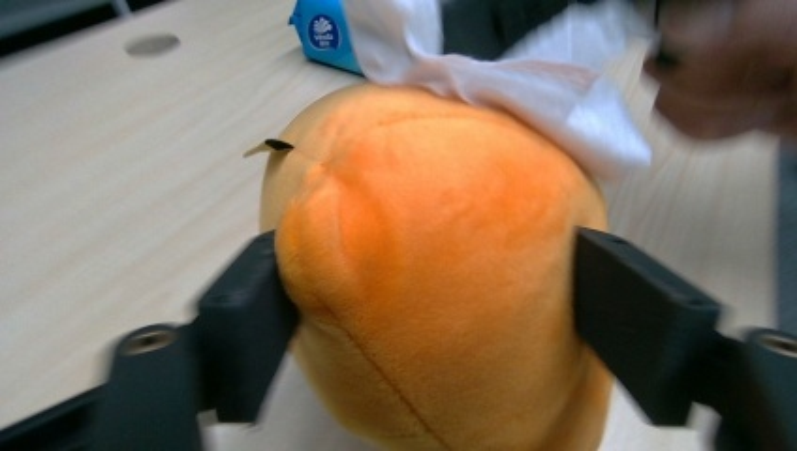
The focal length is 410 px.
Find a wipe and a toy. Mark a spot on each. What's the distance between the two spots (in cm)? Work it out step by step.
Wipe: pixel (527, 85), depth ~ 10.5 cm
Toy: pixel (433, 235), depth ~ 7.6 cm
Offset in the image plane ~ 4.7 cm
Depth offset = 10.5 - 7.6 = 2.9 cm
Straight-line distance = sqrt(offset in the image plane**2 + depth offset**2) = sqrt(4.7**2 + 2.9**2) = 5.5 cm
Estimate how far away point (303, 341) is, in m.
0.085
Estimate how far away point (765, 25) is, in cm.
11.0
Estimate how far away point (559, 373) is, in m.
0.084
